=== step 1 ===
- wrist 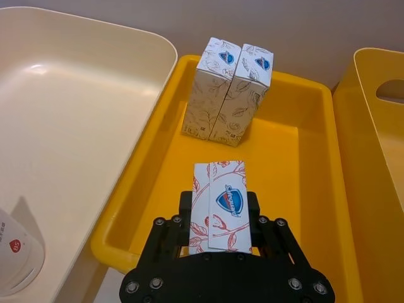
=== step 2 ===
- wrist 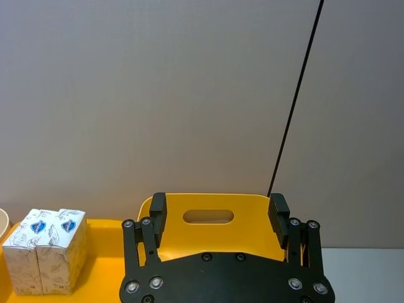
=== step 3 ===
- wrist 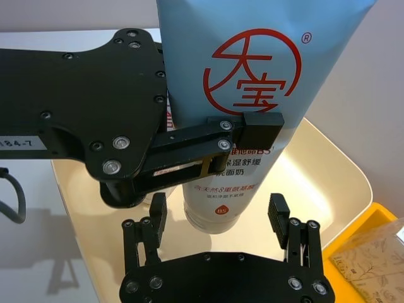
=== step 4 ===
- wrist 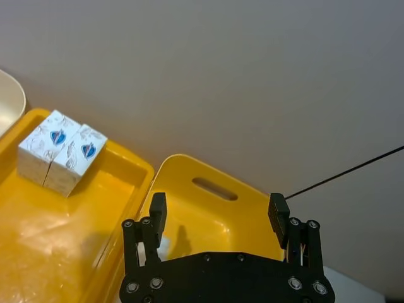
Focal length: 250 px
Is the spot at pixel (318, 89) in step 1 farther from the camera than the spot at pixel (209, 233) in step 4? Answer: no
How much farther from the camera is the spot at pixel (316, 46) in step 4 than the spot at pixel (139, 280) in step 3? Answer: 8.5 cm
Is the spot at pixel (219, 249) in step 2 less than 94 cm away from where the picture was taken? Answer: yes
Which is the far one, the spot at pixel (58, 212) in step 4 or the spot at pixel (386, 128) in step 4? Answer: the spot at pixel (58, 212) in step 4
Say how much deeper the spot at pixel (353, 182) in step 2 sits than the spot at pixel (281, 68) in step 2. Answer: approx. 9.5 cm
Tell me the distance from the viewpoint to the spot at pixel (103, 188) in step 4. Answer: approx. 38.2 cm
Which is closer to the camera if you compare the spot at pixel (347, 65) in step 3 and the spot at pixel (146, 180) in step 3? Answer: the spot at pixel (146, 180) in step 3
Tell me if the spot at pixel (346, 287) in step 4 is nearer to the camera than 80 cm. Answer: yes
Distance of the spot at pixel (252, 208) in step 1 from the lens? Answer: approx. 15.3 cm
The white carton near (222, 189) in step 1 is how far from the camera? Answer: approx. 15.5 cm
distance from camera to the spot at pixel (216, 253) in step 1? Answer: approx. 12.3 cm
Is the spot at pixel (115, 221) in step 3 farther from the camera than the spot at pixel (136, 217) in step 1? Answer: yes
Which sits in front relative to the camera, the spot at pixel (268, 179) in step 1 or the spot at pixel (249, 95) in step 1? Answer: the spot at pixel (249, 95) in step 1
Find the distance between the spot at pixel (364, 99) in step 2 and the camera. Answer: approx. 31.4 cm
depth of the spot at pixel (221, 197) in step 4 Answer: approx. 41.0 cm
